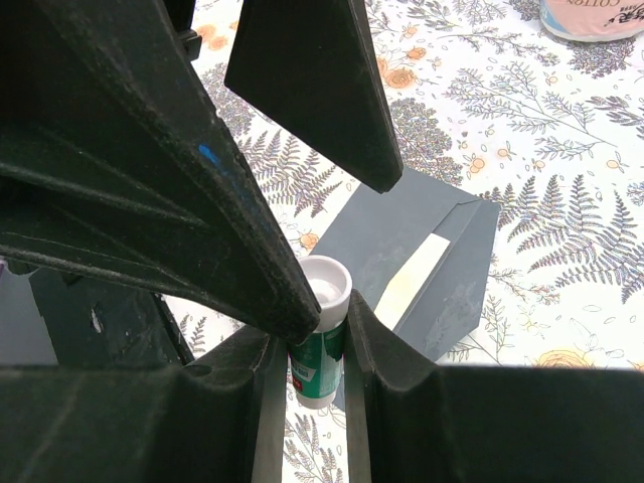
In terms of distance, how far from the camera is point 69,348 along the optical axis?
1.364ft

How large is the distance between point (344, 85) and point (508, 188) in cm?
27.3

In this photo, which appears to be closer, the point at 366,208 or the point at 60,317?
the point at 366,208

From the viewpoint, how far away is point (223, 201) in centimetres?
7.1

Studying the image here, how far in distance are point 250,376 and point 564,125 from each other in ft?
1.312

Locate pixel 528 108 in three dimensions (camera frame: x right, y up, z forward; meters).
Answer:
(0.200, 0.134, 0.380)

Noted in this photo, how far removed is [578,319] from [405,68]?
0.310 meters

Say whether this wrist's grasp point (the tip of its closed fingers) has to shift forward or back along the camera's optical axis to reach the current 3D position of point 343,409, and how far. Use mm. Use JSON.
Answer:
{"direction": "forward", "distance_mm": 168}

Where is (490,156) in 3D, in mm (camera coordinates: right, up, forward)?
(159, 84, 371)

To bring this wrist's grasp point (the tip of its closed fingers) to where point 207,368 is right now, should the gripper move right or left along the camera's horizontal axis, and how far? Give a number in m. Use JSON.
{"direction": "left", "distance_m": 0.021}

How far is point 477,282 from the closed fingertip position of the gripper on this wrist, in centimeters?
20.4

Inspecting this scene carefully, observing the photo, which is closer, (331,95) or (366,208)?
(331,95)

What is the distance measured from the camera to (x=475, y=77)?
0.411 metres

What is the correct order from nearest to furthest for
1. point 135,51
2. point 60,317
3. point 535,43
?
point 135,51, point 535,43, point 60,317

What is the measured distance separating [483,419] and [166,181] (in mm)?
64

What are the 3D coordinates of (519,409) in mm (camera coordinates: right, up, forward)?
(16, -13, 32)

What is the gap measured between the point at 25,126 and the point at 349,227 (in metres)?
0.318

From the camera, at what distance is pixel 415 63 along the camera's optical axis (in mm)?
441

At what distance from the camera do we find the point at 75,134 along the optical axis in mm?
73

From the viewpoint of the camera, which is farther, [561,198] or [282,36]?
[561,198]

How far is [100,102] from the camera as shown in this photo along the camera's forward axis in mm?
66

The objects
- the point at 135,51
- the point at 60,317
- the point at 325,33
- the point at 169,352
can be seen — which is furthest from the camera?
the point at 60,317

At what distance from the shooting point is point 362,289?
1.152ft

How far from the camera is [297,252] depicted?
387mm

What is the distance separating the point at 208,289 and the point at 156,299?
35.6 cm

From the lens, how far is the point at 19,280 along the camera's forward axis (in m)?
0.480

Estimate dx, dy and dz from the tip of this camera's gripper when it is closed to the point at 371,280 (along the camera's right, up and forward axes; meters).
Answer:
(0.045, -0.011, 0.203)
